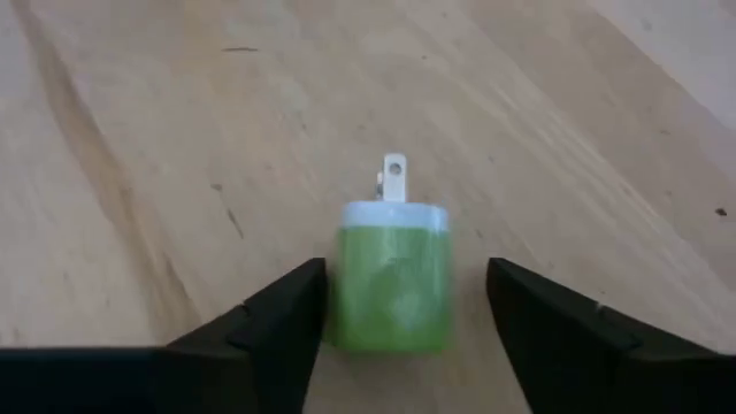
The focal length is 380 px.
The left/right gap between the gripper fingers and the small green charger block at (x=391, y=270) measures 0.005 metres left.
